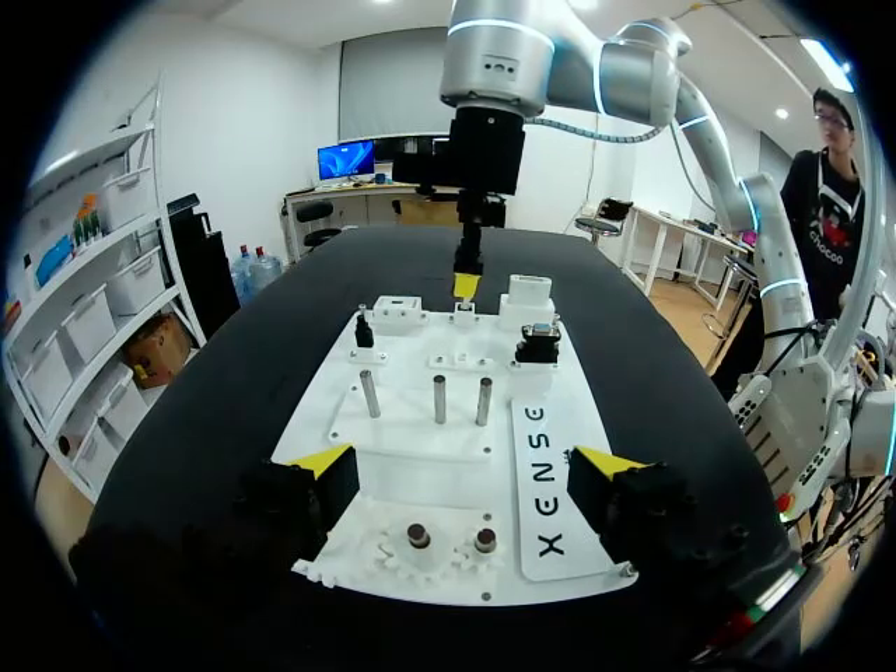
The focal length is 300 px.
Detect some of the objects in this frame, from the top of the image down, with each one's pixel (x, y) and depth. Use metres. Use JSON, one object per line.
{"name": "computer monitor", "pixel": [346, 160], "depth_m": 2.438}
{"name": "black chair", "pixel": [315, 212], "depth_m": 1.941}
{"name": "black chair", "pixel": [611, 216], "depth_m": 1.939}
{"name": "black connector", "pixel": [539, 345], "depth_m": 0.252}
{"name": "metal peg", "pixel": [367, 382], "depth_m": 0.195}
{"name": "metal peg", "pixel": [485, 389], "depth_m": 0.192}
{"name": "metal peg", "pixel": [440, 399], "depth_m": 0.199}
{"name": "white assembly board", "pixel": [462, 447], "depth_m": 0.195}
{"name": "white plastic gear", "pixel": [468, 556], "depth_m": 0.129}
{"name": "white plastic gear", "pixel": [437, 562], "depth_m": 0.123}

